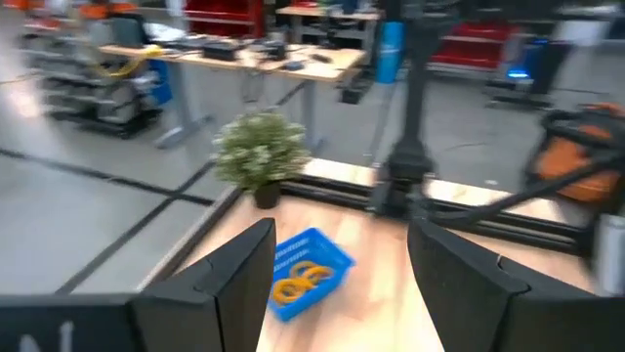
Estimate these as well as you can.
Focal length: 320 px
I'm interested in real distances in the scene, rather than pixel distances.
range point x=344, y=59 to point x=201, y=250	6.0 feet
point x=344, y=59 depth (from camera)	7.0 feet
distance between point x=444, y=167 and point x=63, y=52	10.2 feet
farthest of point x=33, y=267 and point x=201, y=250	point x=33, y=267
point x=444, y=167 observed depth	8.3 feet
